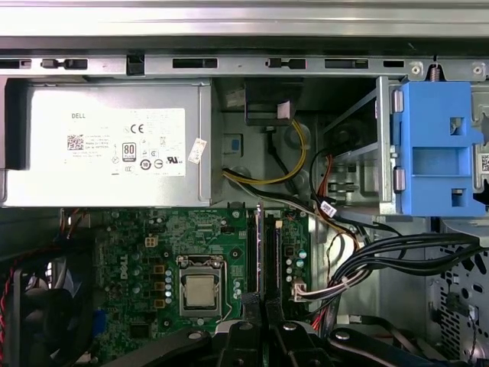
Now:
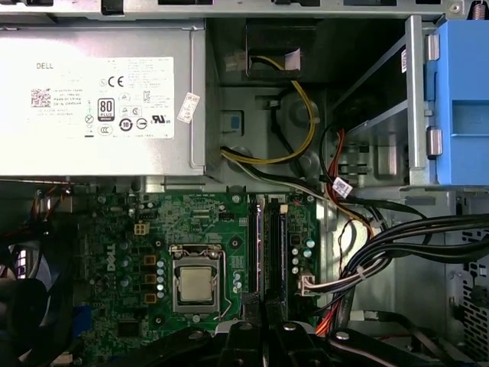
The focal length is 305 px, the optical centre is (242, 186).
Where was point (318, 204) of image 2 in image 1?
[310, 218]
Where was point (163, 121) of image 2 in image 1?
[176, 161]
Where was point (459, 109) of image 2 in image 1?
[420, 153]
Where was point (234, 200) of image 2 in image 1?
[234, 215]
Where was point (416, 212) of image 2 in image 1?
[393, 230]
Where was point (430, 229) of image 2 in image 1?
[405, 245]
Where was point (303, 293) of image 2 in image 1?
[296, 299]
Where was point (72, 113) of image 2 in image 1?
[101, 155]
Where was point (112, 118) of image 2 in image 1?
[134, 159]
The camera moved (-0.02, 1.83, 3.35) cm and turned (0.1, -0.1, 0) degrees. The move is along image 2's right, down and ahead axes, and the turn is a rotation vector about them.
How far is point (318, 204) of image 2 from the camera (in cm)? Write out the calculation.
In image 1: (310, 218)
Lens distortion: small
Corrected for the turn = (310, 218) rotated by (-0.1, 0.1, 0) degrees = (311, 219)
Disparity in y = 219 - 204 = 15 px
Pixels from centre = 219 - 186 = 33 px
Depth = (focal length * move down - pixels from centre * move ahead) / disparity = (305 * 1.83 - 33 * 3.35) / 15 = (558.15 - 110.55) / 15 = 447.6 / 15 = 29.8 cm
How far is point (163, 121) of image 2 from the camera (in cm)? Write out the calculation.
In image 1: (176, 161)
Lens distortion: small
Corrected for the turn = (176, 161) rotated by (-0.1, 0.1, 0) degrees = (177, 162)
Disparity in y = 162 - 121 = 41 px
Pixels from centre = 162 - 186 = -24 px
Depth = (focal length * move down - pixels from centre * move ahead) / disparity = (305 * 1.83 - (-24) * 3.35) / 41 = (558.15 - (-80.4)) / 41 = 638.55 / 41 = 15.6 cm
